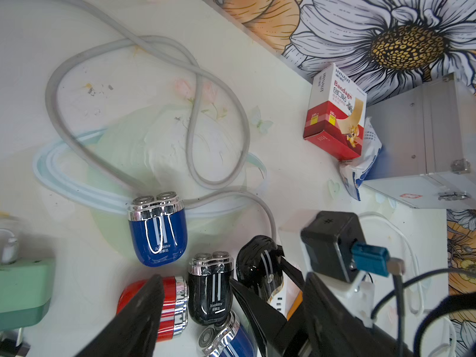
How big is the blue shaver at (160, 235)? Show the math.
Physical size ≈ 6.9 cm
Edges: (152, 196), (166, 264)
Size in pixels = √((166 − 152)² + (264 − 196)²) = 69 px
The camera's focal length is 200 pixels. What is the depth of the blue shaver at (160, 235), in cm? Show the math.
Depth = focal length × physical size ÷ size in pixels = 200 × 6.9 ÷ 69 = 20.0 cm
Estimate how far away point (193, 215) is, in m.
0.261
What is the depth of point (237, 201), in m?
0.292
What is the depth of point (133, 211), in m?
0.198
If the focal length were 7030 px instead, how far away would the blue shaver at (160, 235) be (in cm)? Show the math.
Depth = focal length × physical size ÷ size in pixels = 7030 × 6.9 ÷ 69 = 703.0 cm
